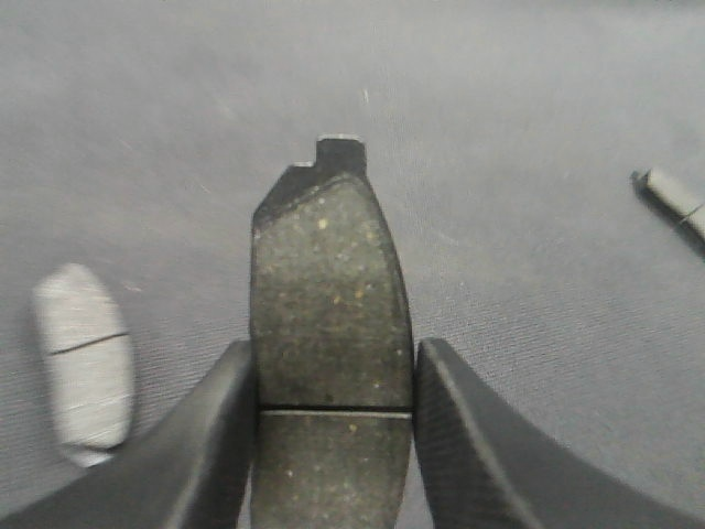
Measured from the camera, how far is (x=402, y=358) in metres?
0.117

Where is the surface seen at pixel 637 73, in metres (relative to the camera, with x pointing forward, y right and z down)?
(0.579, 0.319, -0.179)

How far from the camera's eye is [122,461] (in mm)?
74

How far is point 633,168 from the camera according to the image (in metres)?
0.479

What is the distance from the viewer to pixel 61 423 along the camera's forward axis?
0.262 m

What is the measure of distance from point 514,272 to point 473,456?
320mm

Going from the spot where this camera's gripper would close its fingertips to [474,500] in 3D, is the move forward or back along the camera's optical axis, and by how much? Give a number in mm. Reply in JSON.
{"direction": "back", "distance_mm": 41}

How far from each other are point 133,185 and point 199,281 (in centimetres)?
8.3

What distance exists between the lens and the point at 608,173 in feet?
1.533

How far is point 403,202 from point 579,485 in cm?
33.5

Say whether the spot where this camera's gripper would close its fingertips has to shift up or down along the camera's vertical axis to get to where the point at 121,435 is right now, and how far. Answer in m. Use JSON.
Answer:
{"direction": "down", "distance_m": 0.060}

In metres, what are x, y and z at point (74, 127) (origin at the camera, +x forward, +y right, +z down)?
(0.370, -0.177, -0.077)

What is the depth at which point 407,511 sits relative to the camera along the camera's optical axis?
27.7 cm

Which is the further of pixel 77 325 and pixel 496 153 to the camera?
pixel 496 153

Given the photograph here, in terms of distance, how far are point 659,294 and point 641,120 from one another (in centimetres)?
21.0

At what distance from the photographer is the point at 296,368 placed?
11.5 centimetres

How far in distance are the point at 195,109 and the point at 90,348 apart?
20.1 centimetres

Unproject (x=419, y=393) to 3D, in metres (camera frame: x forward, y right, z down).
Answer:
(0.113, 0.017, 0.032)

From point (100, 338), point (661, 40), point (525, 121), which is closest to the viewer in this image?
point (100, 338)

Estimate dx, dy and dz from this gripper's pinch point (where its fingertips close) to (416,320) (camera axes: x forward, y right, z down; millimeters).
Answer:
(221, 50, 19)

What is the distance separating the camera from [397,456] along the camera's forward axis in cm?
11.5

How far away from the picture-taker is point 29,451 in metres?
0.253

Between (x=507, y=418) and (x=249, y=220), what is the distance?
28.6 centimetres

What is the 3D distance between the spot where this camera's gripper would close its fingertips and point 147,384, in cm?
19.4

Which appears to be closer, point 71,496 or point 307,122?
point 71,496

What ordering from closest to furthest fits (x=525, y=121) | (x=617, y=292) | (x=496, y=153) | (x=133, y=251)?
1. (x=133, y=251)
2. (x=617, y=292)
3. (x=496, y=153)
4. (x=525, y=121)

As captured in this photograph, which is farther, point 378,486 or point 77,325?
point 77,325
